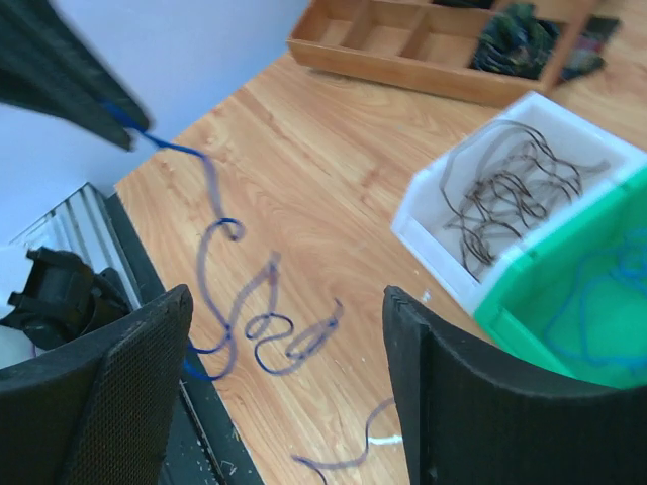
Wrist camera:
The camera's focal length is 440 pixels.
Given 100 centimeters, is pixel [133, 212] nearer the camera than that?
yes

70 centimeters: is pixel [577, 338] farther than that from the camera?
no

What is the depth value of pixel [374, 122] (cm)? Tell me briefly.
It's about 57.1 centimeters away.

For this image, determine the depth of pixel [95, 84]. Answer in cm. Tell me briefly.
Looks like 13.0 centimeters.

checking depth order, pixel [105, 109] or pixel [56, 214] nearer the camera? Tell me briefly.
Pixel [105, 109] is the nearer one.

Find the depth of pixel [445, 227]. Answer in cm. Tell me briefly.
Depth: 45.0 centimeters.

